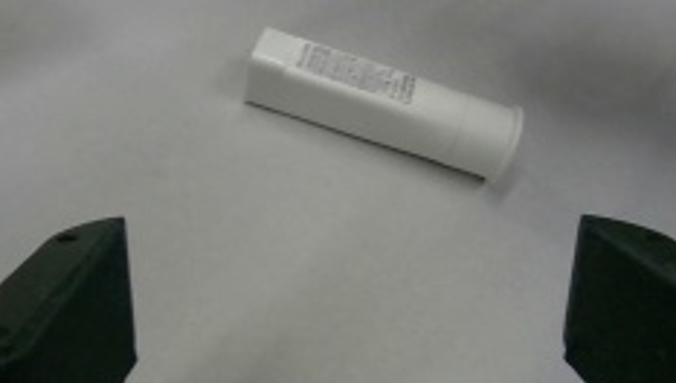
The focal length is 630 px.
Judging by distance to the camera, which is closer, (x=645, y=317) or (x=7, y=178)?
(x=645, y=317)

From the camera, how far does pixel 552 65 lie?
285mm

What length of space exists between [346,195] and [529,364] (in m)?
0.074

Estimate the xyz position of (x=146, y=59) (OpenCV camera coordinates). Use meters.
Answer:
(-0.067, -0.046, 0.219)

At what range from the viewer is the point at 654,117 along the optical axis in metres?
0.280

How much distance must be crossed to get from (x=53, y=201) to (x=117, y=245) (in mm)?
96

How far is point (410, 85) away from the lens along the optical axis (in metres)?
0.211

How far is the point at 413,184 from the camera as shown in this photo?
0.708 ft

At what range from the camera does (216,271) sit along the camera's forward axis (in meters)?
0.174

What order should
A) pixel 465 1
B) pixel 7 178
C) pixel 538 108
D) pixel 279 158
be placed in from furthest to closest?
pixel 465 1 → pixel 538 108 → pixel 279 158 → pixel 7 178

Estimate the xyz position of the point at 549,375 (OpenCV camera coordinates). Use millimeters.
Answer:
(60, 53, 182)

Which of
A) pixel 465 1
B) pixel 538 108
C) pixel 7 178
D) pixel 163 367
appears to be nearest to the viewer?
pixel 163 367

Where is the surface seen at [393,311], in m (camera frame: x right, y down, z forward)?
(0.016, 0.035, 0.181)

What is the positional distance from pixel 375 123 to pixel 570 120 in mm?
97

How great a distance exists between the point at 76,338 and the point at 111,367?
1.4cm

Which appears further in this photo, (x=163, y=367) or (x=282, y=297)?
(x=282, y=297)

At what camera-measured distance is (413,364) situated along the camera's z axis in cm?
17.2

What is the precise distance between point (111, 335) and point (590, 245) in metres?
0.071

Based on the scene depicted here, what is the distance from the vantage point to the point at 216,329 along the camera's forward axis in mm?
162

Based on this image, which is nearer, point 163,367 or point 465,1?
point 163,367

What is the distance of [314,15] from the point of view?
261 mm

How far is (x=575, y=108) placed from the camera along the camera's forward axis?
0.881 feet

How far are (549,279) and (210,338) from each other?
0.111 m
